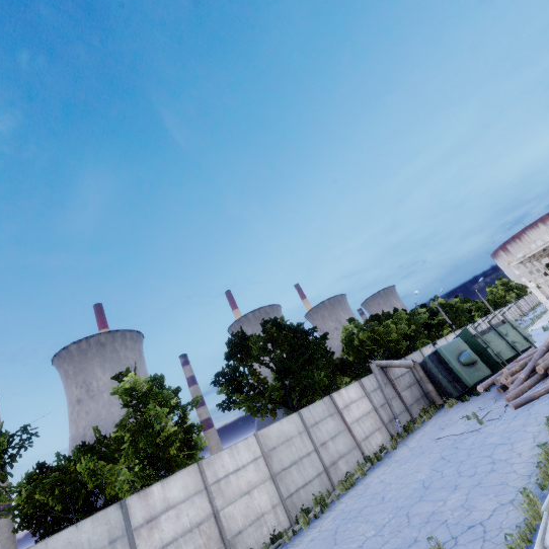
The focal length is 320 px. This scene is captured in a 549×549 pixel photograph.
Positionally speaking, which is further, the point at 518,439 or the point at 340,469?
the point at 340,469

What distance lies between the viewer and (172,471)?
1288cm

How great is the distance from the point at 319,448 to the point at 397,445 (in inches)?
186

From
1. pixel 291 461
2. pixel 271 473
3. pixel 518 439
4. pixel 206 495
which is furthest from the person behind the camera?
pixel 291 461

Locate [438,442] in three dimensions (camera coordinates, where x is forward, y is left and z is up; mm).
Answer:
(14636, -7243, -7508)

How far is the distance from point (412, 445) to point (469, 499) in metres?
8.38

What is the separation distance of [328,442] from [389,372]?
26.1ft

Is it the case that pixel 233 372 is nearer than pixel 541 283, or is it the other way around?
pixel 233 372

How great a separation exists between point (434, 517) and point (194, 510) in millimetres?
7924

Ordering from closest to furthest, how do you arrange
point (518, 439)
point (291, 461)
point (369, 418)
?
point (518, 439), point (291, 461), point (369, 418)

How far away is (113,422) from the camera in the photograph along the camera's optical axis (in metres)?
76.3

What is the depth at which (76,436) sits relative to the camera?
7624 centimetres

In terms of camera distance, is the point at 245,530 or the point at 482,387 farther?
the point at 482,387

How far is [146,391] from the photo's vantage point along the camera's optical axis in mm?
14227

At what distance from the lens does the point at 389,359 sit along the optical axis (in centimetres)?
2727

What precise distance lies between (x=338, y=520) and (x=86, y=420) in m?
85.6

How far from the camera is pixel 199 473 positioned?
40.3 ft

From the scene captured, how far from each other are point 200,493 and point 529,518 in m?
10.1

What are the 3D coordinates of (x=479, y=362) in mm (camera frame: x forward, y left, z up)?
(20706, -12777, -5553)

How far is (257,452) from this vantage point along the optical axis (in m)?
14.1

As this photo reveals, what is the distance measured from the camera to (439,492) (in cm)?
969

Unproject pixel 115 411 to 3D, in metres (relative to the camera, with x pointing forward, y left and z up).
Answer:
(78.03, 39.07, -34.00)

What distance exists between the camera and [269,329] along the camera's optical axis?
21.1 m
